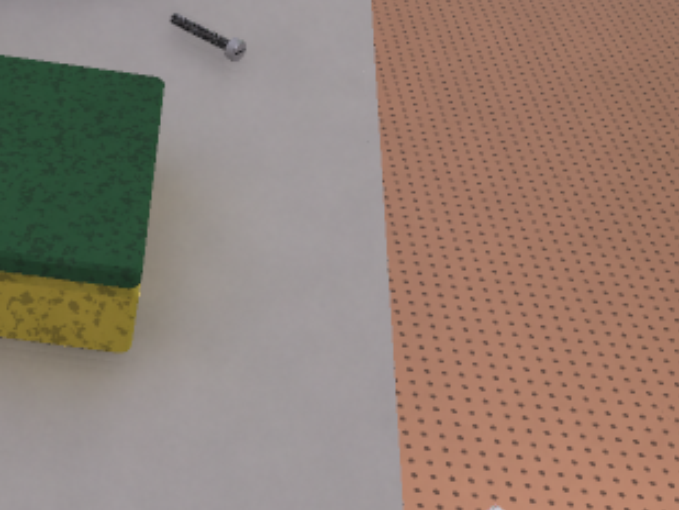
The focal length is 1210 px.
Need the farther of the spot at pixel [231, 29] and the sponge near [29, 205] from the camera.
the spot at pixel [231, 29]
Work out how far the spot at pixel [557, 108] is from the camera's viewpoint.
about 153.7 cm
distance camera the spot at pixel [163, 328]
about 29.4 cm
